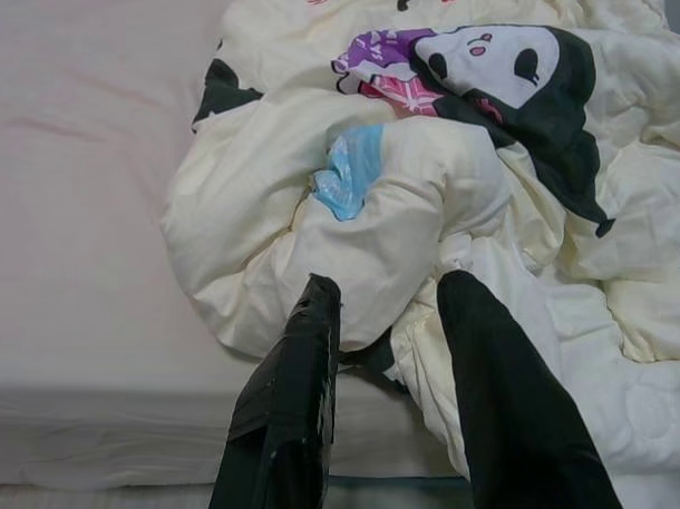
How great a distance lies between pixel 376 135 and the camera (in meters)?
0.305

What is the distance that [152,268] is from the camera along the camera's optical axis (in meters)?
0.420

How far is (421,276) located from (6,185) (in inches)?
17.85

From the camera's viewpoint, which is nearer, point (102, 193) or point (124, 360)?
point (124, 360)

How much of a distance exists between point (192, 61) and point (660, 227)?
0.556 m

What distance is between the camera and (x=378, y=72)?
353 millimetres

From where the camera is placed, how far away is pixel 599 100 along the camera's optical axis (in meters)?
0.324

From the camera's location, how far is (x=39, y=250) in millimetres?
433

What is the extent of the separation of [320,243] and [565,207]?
19.2 cm

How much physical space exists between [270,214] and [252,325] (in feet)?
0.276

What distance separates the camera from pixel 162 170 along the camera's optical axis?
48.8 cm

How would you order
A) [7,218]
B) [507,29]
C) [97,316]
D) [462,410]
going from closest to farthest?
1. [462,410]
2. [507,29]
3. [97,316]
4. [7,218]

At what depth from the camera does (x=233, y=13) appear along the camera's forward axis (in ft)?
1.899

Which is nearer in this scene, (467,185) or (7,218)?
(467,185)

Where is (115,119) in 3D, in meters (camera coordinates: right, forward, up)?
(-0.266, 0.536, 0.159)

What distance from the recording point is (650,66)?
31.4 centimetres

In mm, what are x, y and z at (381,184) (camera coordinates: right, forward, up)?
(26, 285, 44)

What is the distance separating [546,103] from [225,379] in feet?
1.060

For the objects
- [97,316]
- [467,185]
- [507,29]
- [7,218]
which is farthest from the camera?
[7,218]

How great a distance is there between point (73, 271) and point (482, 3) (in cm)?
57.6

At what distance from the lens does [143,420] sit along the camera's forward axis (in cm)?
41.3

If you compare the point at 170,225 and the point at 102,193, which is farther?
the point at 102,193

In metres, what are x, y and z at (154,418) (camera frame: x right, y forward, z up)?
(-0.167, 0.410, -0.148)
